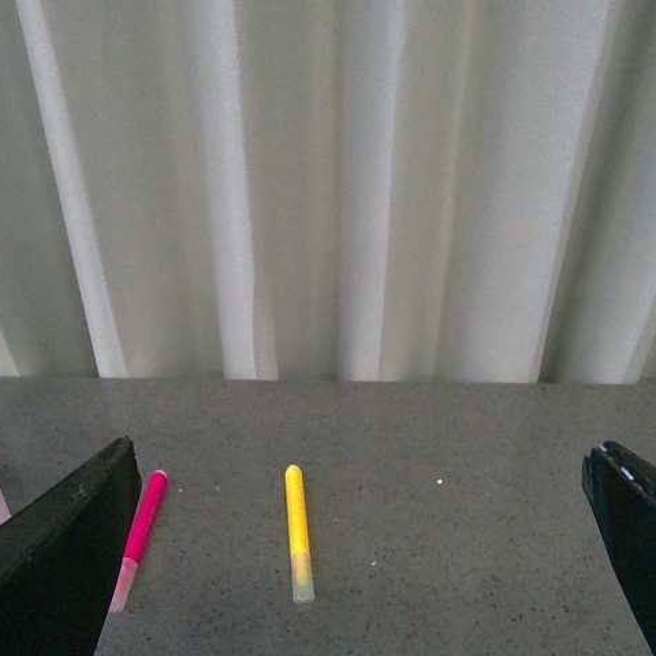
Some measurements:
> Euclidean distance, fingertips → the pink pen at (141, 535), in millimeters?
approximately 392 mm
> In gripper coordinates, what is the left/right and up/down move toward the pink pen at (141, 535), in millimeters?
144 mm left and 289 mm down
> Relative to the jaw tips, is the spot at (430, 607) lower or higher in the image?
lower
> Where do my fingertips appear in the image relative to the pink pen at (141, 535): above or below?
above
